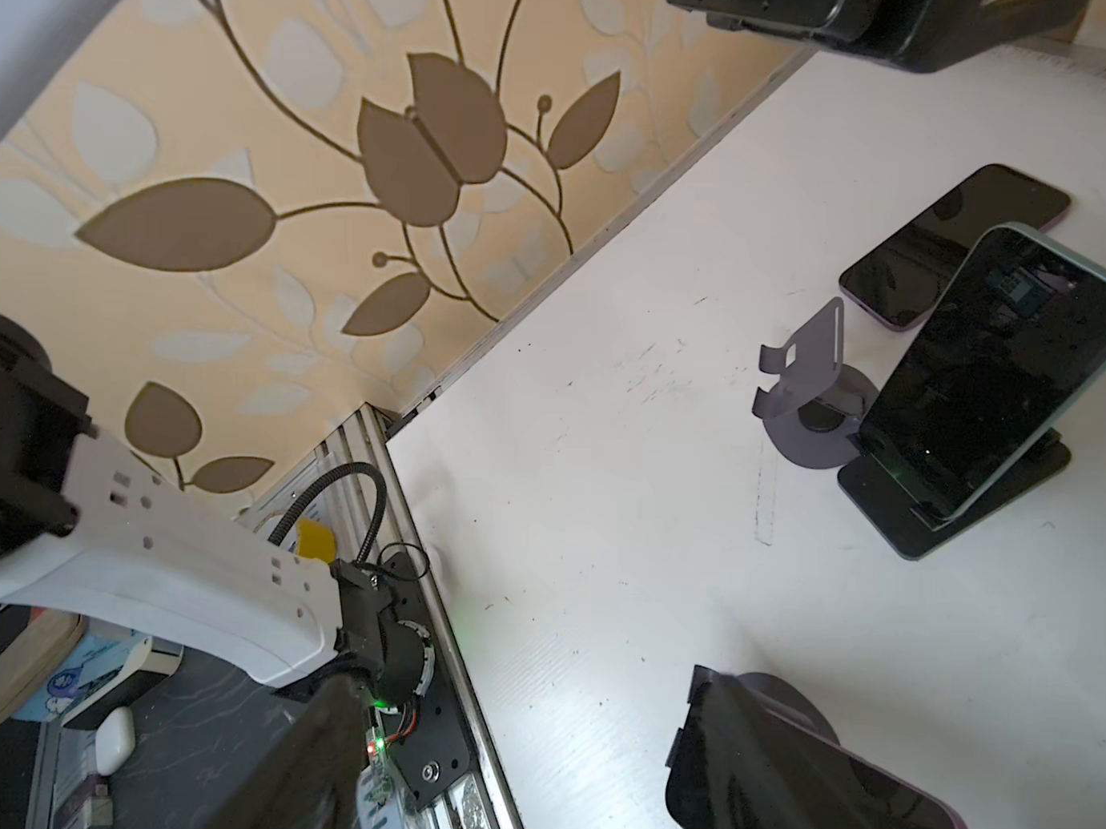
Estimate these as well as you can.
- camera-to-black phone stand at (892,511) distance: 36 centimetres
